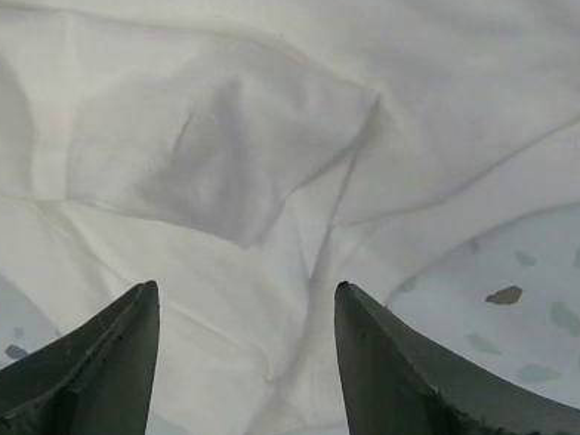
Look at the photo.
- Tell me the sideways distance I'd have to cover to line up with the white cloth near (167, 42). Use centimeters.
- For the white cloth near (167, 42): 2.8 cm left.
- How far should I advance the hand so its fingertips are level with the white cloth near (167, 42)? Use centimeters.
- Something like 10.4 cm.
